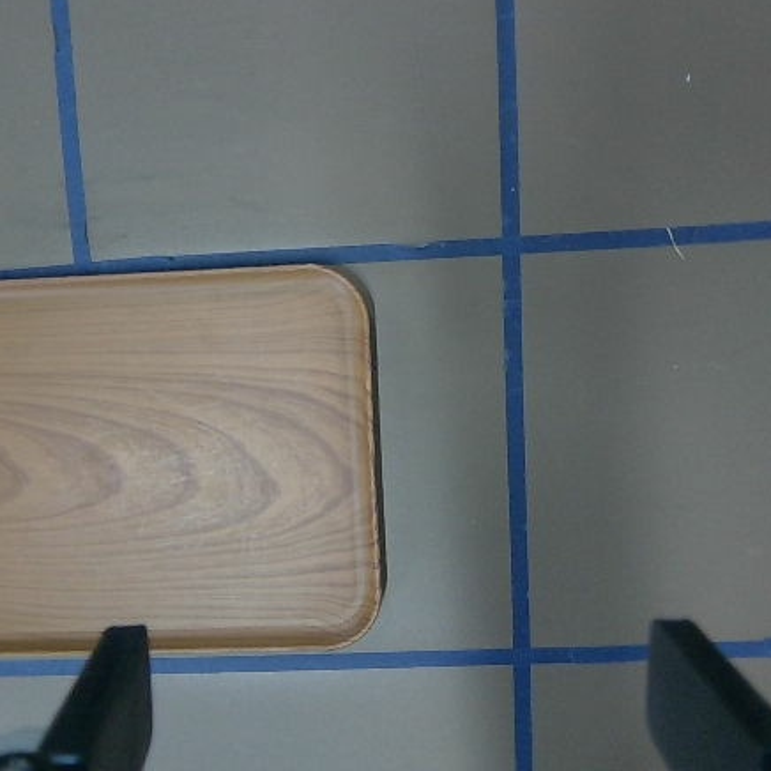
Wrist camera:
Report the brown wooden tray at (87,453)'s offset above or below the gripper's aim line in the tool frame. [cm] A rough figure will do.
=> 4 down
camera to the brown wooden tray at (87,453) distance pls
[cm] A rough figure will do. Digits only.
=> 48
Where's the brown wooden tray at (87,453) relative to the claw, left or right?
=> left
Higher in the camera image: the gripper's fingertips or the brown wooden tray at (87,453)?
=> the brown wooden tray at (87,453)
